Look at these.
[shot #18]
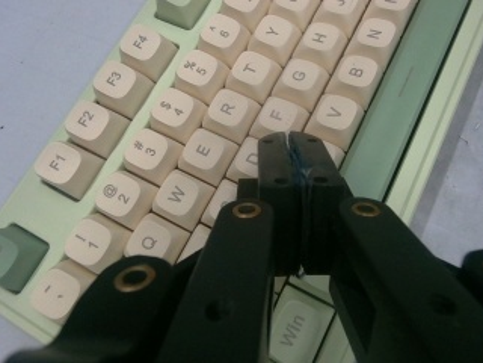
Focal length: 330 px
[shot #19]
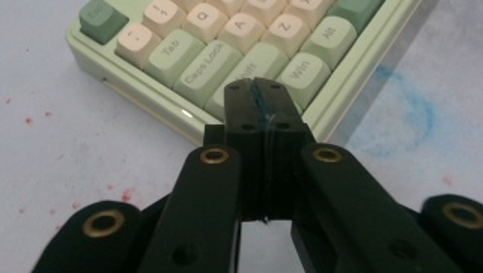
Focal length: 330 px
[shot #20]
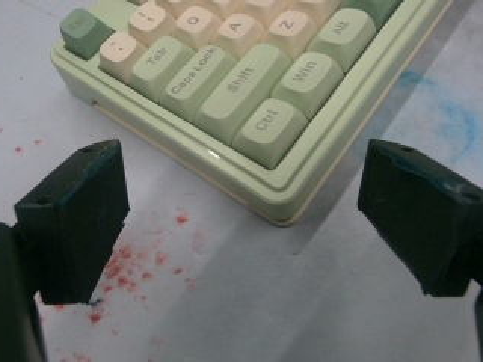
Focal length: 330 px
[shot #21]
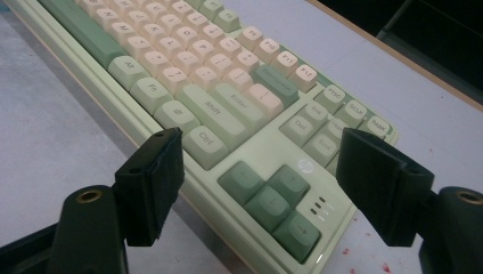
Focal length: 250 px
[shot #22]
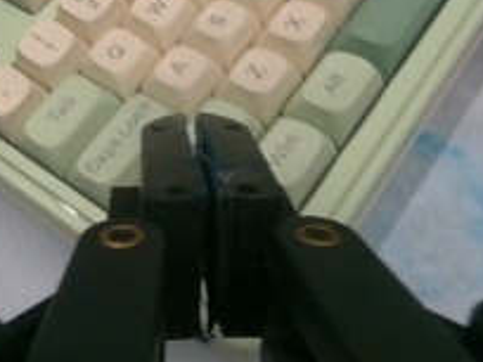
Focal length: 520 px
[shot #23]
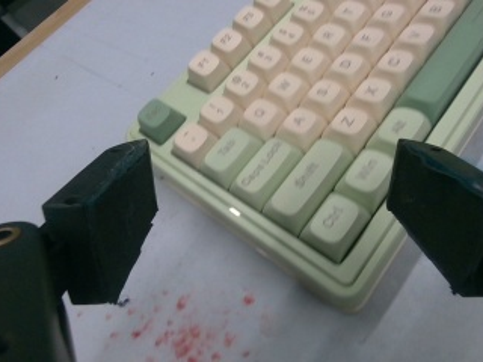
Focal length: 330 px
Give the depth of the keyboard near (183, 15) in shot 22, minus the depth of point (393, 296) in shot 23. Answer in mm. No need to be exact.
25 millimetres.
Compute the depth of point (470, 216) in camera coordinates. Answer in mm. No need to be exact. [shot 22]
Roughly 149 millimetres.
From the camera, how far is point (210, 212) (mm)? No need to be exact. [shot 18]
Roughly 115 millimetres.
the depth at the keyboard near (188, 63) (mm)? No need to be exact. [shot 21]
Roughly 169 millimetres.
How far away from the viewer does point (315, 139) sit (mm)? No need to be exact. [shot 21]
Roughly 158 millimetres.
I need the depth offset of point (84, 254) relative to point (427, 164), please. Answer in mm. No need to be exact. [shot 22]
Roughly -85 millimetres.
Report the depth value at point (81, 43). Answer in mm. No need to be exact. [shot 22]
Roughly 146 millimetres.
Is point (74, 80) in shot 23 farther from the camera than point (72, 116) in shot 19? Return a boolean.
True
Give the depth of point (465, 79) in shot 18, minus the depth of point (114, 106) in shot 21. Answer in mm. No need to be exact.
-26 millimetres.
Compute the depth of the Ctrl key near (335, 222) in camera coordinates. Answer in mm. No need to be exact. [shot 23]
Roughly 117 millimetres.
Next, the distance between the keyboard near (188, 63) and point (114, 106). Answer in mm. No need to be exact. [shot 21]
Roughly 56 millimetres.
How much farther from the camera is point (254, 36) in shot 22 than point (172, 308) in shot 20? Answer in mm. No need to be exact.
28 millimetres.
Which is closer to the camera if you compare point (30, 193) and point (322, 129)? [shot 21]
Point (30, 193).
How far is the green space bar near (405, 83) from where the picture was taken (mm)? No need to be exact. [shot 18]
Roughly 115 millimetres.
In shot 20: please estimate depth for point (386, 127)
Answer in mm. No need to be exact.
Roughly 133 millimetres.
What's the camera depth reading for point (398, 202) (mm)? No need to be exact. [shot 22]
Roughly 152 millimetres.
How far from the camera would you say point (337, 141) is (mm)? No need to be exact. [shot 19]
Roughly 154 millimetres.
